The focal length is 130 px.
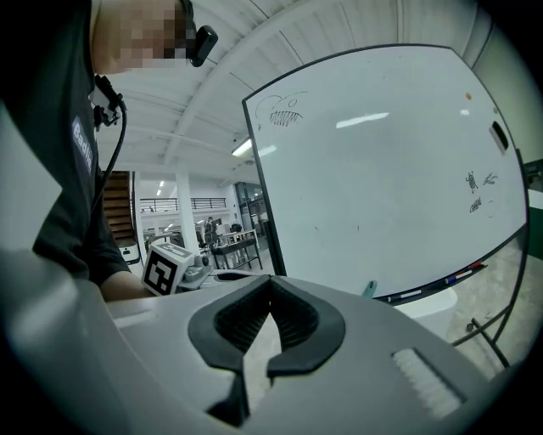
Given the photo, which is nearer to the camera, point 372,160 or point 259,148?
point 372,160

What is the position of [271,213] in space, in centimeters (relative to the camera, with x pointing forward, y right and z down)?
(43.5, 0.0, 0.5)

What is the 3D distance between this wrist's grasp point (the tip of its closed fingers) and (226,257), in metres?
2.805

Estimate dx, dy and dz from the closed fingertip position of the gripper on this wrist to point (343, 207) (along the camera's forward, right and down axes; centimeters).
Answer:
(22.7, 20.7, -6.5)

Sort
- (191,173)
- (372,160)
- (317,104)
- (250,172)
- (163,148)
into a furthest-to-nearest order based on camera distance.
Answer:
(250,172) → (191,173) → (163,148) → (317,104) → (372,160)

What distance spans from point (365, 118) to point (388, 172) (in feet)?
0.580

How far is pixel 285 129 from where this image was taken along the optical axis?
1.314ft

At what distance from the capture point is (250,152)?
2.909m

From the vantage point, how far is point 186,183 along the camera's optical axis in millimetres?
2366

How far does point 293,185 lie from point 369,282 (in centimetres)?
37.6

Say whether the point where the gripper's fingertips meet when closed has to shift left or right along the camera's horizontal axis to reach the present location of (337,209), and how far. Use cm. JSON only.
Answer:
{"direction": "right", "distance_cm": 19.2}

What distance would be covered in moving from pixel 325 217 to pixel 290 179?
0.159 metres

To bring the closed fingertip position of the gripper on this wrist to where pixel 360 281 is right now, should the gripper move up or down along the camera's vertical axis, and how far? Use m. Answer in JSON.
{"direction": "down", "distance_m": 0.153}

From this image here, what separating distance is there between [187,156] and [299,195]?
2924 millimetres

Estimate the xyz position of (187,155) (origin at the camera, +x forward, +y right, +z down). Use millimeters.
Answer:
(2282, -1750, -1189)

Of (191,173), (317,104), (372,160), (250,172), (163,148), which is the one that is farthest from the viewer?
(250,172)

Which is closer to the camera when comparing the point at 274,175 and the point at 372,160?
the point at 372,160

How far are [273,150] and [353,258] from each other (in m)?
0.428

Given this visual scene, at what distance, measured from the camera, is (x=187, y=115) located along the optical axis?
4.186ft

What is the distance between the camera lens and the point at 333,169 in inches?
13.36

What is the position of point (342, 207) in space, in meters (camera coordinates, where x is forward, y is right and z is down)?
(0.334, 0.198, -0.012)

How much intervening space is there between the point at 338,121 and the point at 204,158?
118.72 inches

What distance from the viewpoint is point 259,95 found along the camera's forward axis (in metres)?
0.444

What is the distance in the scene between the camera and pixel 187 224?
223.7 centimetres

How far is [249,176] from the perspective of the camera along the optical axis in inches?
157.83

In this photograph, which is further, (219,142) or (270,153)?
(219,142)

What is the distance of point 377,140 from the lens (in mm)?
274
